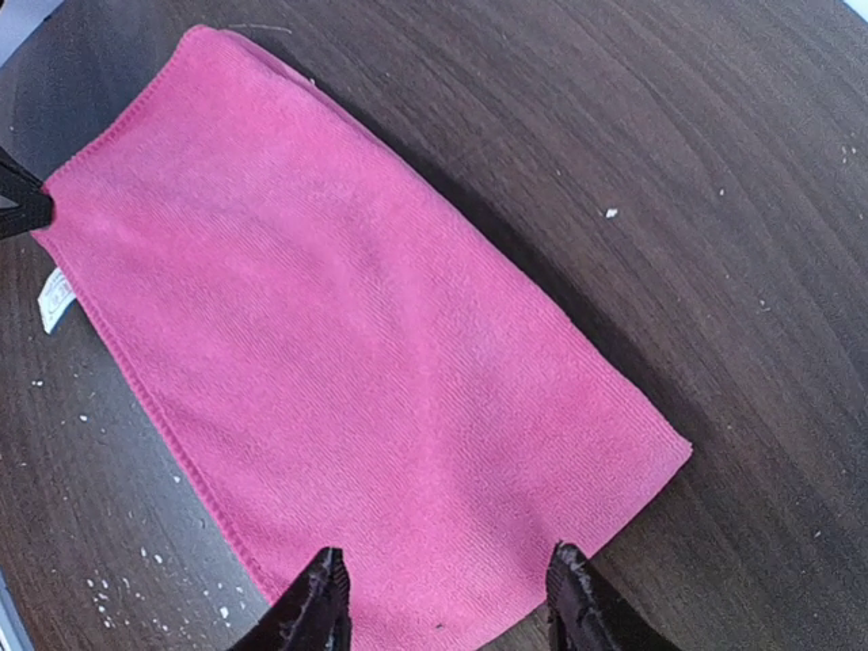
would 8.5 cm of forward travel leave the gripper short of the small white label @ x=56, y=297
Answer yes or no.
Yes
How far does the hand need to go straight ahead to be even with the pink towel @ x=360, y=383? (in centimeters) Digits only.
6.9
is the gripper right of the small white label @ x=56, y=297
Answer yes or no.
Yes
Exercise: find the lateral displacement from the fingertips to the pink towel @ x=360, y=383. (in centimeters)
left by 2.9
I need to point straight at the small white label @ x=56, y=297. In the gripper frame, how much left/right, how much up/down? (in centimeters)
left by 20.5 / up by 2.5
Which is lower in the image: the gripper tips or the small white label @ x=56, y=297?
The gripper tips
